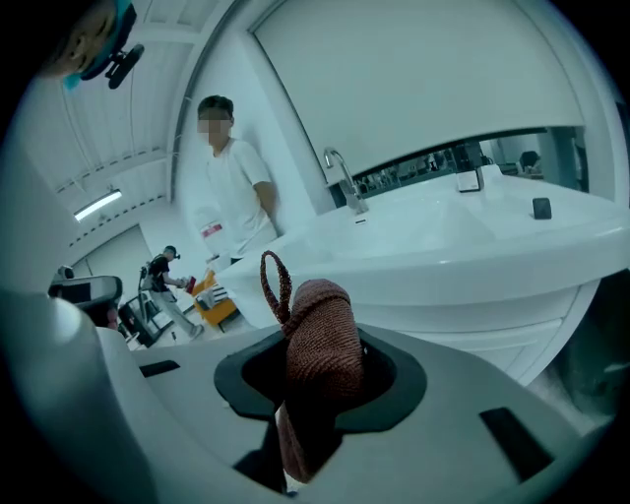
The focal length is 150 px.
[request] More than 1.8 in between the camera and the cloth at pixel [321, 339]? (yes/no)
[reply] Yes.
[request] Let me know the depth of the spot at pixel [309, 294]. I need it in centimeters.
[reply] 9.0 cm.
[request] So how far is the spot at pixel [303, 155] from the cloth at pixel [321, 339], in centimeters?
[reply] 90.5 cm.
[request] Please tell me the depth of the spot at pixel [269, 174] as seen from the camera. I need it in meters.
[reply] 0.793 m.
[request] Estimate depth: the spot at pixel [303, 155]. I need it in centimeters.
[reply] 75.1 cm.
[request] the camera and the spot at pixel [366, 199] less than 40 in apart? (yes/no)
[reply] Yes.
